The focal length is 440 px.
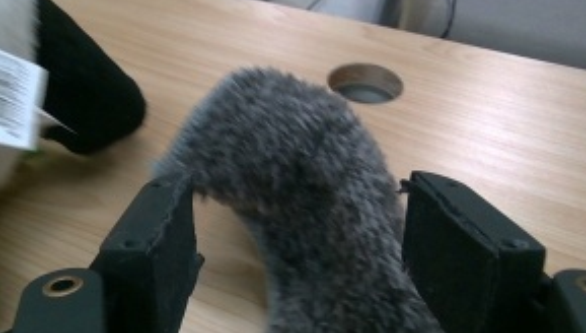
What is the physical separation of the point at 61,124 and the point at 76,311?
16.4cm

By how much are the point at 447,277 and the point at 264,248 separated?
0.095 metres

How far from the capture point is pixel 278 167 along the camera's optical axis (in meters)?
0.153

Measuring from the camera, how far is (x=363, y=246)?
0.470 ft

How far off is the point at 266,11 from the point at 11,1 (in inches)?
9.41

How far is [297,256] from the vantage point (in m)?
0.163

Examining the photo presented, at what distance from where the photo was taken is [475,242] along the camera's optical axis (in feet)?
0.244

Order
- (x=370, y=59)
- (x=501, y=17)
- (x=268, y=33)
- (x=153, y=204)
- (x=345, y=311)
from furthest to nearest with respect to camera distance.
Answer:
1. (x=501, y=17)
2. (x=268, y=33)
3. (x=370, y=59)
4. (x=345, y=311)
5. (x=153, y=204)

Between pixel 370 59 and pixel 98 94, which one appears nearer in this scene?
pixel 98 94

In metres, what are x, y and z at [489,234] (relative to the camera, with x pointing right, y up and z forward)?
(0.032, -0.011, 0.074)

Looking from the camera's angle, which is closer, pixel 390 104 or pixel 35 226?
pixel 35 226

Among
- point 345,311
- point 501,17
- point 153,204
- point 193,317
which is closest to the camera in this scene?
point 153,204

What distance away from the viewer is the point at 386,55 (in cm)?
32.3

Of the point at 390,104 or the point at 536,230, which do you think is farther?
the point at 390,104

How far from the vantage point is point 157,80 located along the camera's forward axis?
0.956ft

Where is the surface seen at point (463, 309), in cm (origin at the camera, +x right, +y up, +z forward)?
(2.9, -2.5, 7.8)

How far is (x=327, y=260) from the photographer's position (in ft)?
0.499

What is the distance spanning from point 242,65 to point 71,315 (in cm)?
26.6

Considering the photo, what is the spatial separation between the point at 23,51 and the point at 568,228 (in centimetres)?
24.8

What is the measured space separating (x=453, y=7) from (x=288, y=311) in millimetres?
1473

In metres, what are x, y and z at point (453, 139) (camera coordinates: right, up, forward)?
(0.090, 0.015, 0.256)

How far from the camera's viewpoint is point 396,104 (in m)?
0.279

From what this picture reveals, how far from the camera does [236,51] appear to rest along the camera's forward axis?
0.321 m
